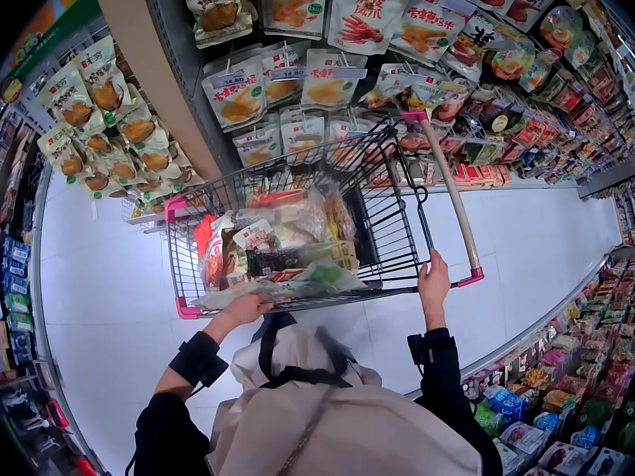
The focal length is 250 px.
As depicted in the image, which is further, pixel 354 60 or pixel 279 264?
pixel 279 264

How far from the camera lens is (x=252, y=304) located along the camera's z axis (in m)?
0.481

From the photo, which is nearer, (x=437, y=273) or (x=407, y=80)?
(x=437, y=273)

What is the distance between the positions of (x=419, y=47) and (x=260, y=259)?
784mm

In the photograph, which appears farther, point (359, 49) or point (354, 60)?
point (354, 60)

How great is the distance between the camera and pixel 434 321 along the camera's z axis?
440 millimetres

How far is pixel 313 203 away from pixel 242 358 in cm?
56.2

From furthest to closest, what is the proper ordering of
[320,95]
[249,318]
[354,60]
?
[320,95]
[354,60]
[249,318]

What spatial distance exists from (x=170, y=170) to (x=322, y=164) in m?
0.891

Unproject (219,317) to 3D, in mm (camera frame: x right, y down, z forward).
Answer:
(-188, 150, 424)

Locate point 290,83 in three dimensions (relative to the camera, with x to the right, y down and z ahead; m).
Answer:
(-0.095, -0.509, 0.687)

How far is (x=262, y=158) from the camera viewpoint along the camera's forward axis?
0.939 meters

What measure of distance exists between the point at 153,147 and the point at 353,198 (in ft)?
2.060

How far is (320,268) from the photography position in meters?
0.743

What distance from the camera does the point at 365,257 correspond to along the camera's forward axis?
0.802 m

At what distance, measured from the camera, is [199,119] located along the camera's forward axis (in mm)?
527

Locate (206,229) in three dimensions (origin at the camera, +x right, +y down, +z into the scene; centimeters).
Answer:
(-39.0, -3.1, 79.7)

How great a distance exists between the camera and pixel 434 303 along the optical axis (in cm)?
45.9

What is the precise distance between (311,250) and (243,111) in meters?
0.487

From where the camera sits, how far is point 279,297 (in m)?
0.814

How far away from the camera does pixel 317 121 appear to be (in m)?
0.834

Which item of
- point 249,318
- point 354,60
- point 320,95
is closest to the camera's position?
point 249,318

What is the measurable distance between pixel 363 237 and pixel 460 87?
0.606 metres
